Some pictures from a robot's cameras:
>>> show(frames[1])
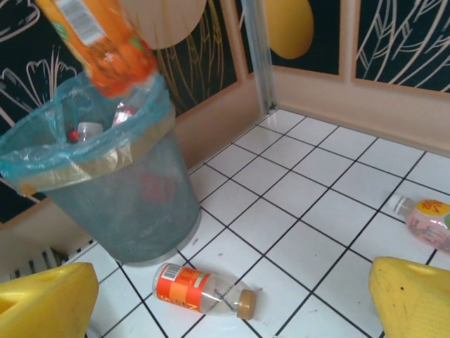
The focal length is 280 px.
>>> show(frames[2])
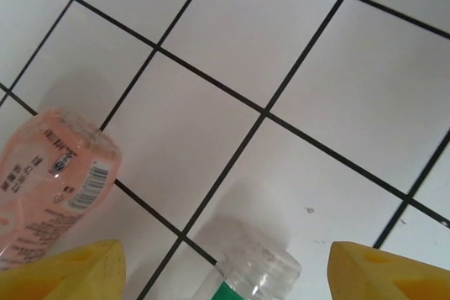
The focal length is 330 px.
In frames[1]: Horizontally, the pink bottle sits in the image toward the right.
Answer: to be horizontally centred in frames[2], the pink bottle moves right.
